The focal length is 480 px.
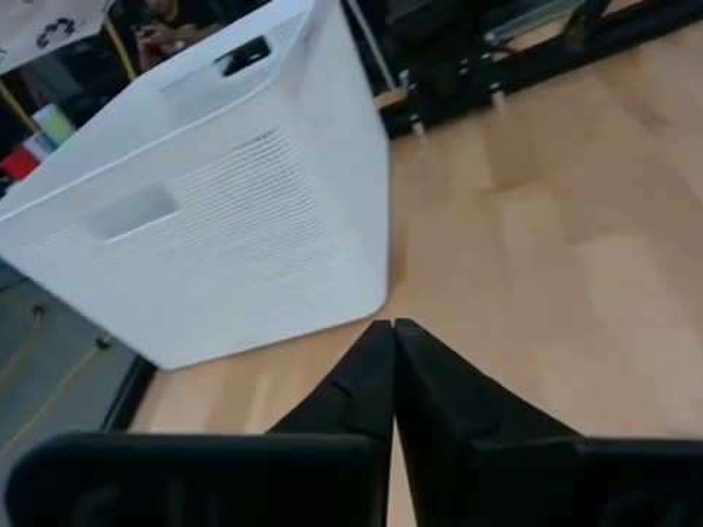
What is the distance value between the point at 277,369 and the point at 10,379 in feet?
9.36

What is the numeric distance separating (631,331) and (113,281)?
15.35 inches

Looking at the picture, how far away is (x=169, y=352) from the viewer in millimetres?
461

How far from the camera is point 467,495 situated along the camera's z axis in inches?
2.42

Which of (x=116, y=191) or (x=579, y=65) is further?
(x=579, y=65)

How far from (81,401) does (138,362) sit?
1.94 metres

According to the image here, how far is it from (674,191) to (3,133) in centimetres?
438.5

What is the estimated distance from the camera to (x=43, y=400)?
2251 millimetres

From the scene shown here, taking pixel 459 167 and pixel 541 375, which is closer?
pixel 541 375

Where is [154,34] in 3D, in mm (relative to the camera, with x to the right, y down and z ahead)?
(-1055, -1226, 2510)

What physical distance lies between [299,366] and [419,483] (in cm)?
33.7

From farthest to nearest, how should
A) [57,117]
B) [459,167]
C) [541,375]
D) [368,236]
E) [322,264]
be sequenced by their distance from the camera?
[57,117], [459,167], [368,236], [322,264], [541,375]

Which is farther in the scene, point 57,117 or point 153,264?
point 57,117

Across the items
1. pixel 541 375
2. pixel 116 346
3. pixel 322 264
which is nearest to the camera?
pixel 541 375

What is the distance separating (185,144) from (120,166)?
5.1 cm

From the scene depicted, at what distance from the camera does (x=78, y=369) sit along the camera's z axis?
7.584 feet

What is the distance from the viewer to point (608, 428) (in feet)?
0.88

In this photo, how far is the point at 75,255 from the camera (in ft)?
1.22

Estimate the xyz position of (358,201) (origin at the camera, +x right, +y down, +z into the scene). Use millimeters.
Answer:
(5, -53, 404)

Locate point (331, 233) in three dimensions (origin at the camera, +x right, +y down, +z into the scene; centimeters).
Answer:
(-1.5, -2.2, 35.3)

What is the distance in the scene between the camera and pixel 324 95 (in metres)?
0.38

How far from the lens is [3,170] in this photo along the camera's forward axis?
2.12 m

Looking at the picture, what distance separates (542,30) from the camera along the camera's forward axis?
684 mm
